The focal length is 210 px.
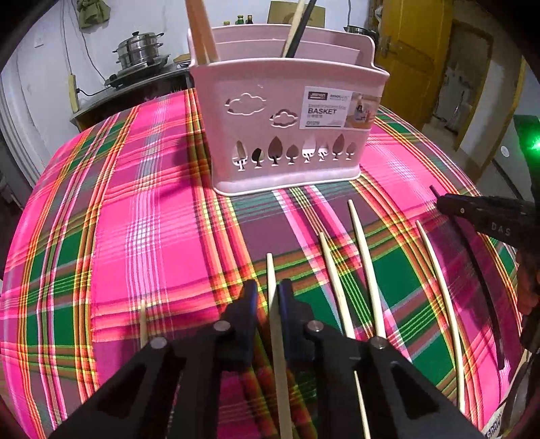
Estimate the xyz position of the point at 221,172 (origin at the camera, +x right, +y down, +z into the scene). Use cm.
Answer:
(-3.6, -4.8, 16.0)

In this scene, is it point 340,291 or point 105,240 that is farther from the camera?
point 105,240

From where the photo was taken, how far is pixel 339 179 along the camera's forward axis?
0.18 meters

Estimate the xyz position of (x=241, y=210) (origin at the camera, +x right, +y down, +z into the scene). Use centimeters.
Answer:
(-2.0, -1.7, 16.2)

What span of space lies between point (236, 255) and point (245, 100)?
10.3cm

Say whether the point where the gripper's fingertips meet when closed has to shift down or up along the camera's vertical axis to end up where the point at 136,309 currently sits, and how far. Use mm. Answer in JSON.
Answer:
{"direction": "down", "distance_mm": 18}

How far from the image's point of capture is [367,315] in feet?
0.38

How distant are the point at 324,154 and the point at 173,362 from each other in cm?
17.4

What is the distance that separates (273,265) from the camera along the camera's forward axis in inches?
5.30

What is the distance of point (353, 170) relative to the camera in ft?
0.60

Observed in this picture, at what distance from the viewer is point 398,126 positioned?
27.5 centimetres

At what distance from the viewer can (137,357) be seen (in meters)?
0.05

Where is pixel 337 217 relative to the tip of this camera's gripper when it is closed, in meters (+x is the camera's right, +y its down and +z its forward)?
(0.057, -0.046, 0.029)

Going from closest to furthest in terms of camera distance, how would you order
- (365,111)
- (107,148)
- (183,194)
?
(365,111) < (183,194) < (107,148)

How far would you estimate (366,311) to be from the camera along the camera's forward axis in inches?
4.60

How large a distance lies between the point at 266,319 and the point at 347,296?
2.13 inches

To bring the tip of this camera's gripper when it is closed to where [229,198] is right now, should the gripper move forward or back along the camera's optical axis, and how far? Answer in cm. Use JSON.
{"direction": "forward", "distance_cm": 4.0}

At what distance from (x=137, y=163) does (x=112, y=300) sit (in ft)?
0.55

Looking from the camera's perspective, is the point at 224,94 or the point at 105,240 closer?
the point at 224,94

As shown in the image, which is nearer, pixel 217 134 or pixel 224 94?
pixel 224 94

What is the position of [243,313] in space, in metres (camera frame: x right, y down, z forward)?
(-0.010, 0.037, 0.088)

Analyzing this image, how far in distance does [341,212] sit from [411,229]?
7.0 cm

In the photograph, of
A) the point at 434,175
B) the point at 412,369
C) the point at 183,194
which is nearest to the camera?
the point at 412,369

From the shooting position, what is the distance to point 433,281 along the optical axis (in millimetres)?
124

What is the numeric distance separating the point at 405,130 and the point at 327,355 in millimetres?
374

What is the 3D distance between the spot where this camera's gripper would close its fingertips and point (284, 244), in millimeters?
32

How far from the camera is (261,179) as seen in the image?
0.557 ft
